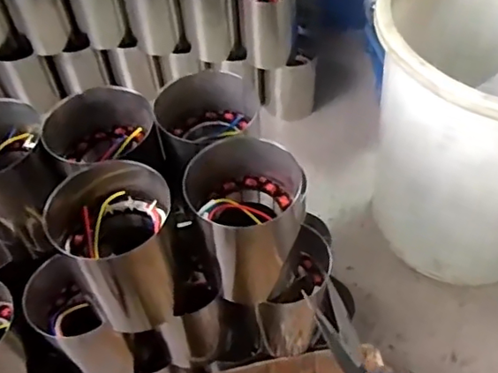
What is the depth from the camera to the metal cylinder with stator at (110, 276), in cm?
63.6
